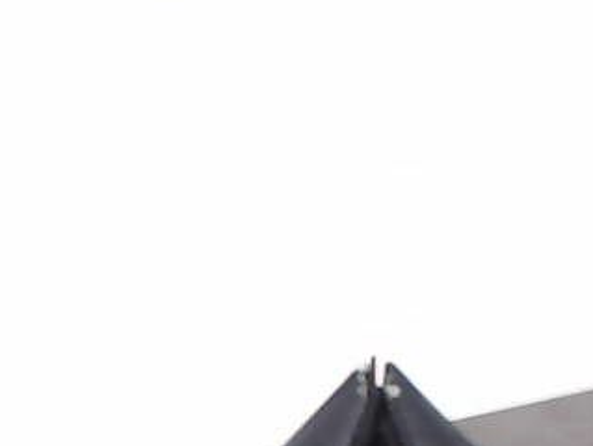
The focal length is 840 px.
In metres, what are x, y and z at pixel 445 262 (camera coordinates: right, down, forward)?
(0.142, 0.038, 0.795)

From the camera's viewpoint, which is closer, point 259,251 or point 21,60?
point 21,60

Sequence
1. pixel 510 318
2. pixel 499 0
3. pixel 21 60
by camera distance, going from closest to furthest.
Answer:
pixel 21 60 → pixel 499 0 → pixel 510 318

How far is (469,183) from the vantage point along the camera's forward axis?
0.780m

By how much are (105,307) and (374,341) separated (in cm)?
24.8

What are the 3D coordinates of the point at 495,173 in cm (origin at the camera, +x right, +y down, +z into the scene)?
(18.7, -4.7, 78.2)

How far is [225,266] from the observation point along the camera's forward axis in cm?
76.2

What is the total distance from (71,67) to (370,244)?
298mm

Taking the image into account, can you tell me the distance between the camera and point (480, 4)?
29.28 inches

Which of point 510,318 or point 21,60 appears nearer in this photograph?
point 21,60

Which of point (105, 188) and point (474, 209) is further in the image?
point (474, 209)

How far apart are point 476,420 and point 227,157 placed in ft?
1.206

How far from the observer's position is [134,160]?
0.728 metres

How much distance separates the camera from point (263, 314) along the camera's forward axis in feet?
2.553

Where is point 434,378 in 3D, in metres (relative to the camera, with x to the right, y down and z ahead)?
(0.135, 0.153, 0.824)

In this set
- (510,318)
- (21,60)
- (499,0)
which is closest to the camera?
(21,60)

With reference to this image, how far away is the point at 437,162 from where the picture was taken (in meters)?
0.771

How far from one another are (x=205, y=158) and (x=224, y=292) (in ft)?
0.403

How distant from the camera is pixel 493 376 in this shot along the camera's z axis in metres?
0.834

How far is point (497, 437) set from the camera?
2.630 feet

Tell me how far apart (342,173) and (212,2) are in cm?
18.4

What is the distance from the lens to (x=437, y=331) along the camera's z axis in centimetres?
81.1

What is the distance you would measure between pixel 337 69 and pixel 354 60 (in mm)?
17
